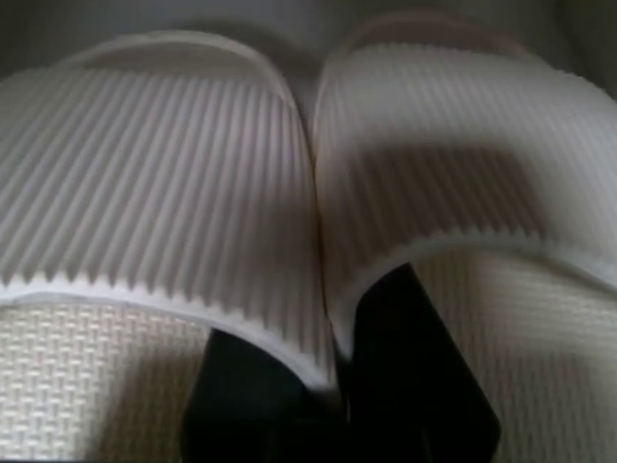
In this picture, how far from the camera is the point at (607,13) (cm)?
17.9cm

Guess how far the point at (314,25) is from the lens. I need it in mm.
188mm

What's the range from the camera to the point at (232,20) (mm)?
184mm

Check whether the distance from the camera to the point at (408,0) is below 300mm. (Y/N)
Y

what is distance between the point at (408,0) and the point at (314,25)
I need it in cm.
4.3cm

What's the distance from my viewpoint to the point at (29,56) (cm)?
16.3cm

